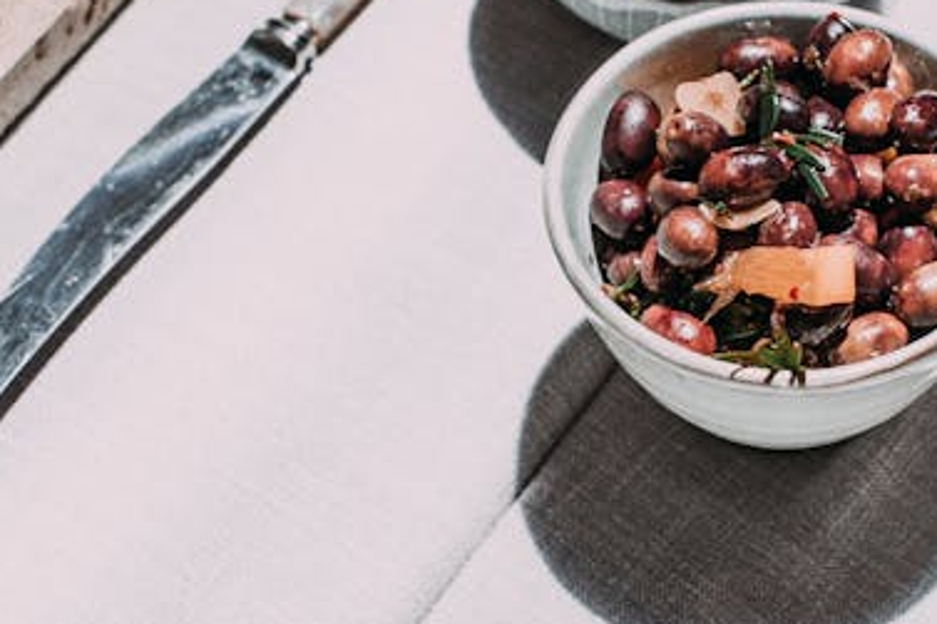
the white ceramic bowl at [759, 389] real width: 4.2 in
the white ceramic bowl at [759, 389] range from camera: 35.7 in
